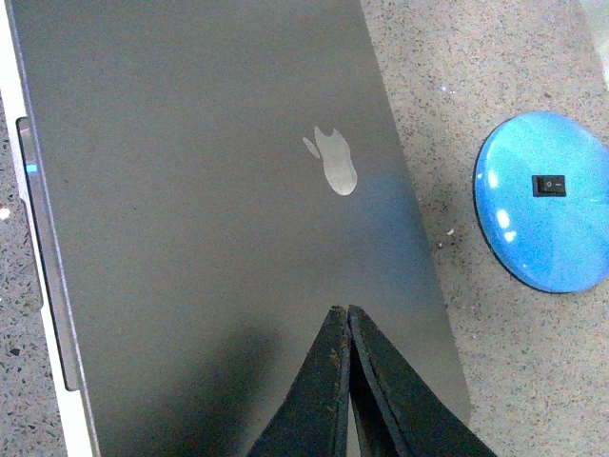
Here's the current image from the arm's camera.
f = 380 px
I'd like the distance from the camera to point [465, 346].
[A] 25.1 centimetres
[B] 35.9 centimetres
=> A
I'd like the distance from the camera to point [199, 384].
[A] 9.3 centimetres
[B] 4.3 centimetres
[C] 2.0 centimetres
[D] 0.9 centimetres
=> A
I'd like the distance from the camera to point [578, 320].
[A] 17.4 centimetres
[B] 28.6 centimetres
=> B
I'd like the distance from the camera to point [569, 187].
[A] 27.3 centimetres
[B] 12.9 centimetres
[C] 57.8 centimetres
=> A
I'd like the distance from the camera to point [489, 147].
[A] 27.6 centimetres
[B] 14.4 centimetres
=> A
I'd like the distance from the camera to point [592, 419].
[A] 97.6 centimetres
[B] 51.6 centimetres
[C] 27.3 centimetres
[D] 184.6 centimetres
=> C
